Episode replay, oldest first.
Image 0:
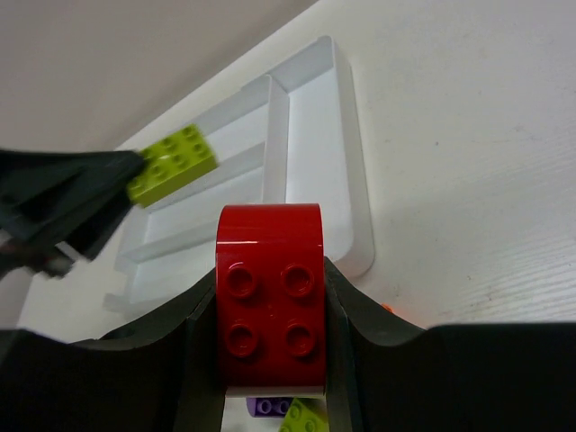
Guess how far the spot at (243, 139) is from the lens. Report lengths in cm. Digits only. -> 47.4
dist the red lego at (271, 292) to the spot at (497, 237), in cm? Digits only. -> 21.5
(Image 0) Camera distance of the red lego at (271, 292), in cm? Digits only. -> 9.7
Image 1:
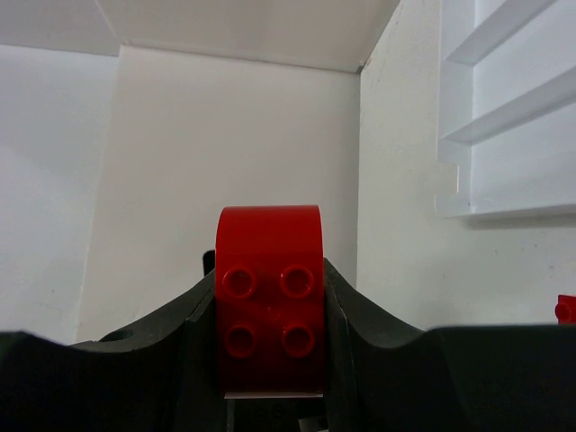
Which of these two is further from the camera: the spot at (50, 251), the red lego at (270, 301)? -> spot at (50, 251)
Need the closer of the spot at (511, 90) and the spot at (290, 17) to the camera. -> spot at (511, 90)
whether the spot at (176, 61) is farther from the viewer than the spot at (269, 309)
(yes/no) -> Yes.
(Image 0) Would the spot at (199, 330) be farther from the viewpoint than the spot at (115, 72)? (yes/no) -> No.
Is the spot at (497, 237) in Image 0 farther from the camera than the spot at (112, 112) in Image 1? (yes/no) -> No.
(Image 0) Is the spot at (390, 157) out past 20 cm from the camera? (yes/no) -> Yes.
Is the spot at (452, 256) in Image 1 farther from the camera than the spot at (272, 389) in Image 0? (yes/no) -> Yes.
